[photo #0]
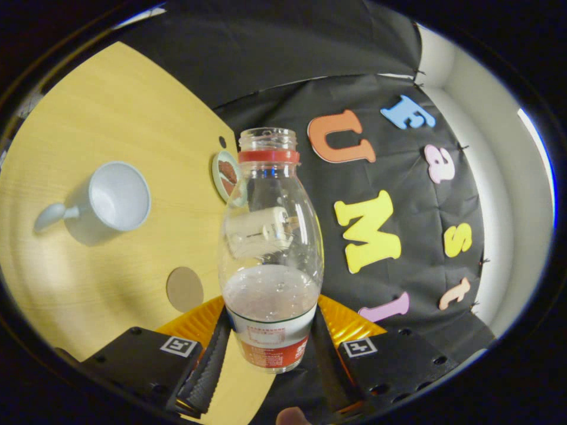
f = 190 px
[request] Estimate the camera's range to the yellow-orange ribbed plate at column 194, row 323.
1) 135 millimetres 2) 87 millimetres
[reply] 2)
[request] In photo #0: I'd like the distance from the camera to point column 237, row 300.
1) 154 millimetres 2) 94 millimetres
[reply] 2)
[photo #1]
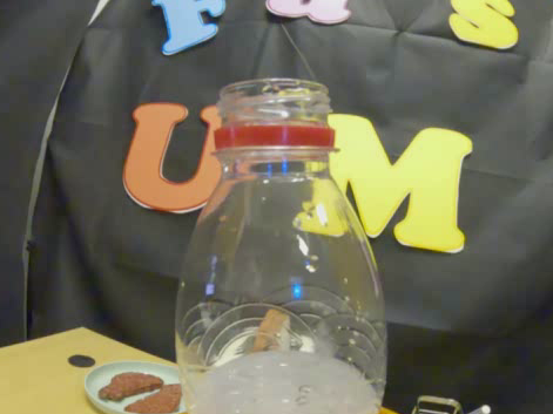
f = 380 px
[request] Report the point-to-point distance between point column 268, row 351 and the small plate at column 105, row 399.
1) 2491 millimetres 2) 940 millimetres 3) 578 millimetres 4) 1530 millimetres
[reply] 3)
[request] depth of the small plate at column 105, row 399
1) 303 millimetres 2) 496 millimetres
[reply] 2)
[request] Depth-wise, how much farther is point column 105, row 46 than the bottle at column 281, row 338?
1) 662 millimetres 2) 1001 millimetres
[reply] 2)
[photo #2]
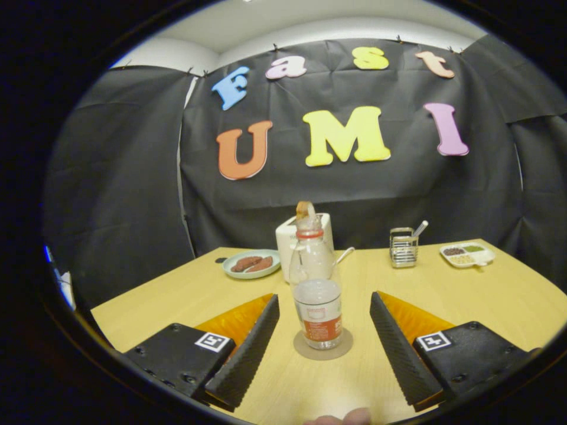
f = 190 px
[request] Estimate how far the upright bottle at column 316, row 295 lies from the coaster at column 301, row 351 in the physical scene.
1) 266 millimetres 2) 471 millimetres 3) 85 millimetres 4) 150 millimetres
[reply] 4)
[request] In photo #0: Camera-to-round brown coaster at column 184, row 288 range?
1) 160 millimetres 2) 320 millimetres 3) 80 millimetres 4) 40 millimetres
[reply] 2)
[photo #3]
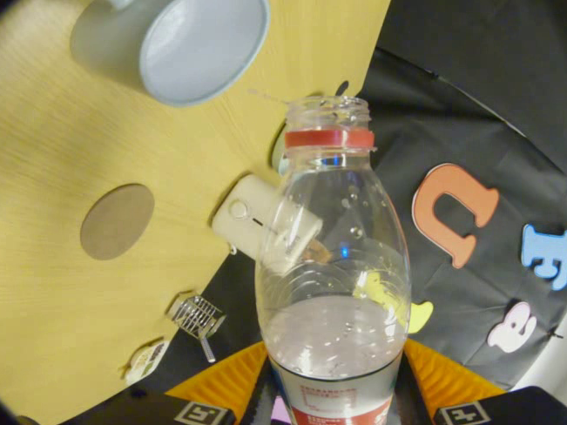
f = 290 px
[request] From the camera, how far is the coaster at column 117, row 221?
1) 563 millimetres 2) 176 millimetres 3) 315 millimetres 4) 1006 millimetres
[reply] 3)
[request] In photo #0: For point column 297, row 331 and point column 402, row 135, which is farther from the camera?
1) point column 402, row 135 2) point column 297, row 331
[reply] 1)
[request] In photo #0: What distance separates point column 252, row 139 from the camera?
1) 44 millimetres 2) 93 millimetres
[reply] 2)
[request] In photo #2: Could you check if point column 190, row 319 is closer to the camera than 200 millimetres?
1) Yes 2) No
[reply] 2)
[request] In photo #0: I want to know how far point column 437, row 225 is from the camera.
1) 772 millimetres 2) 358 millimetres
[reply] 1)
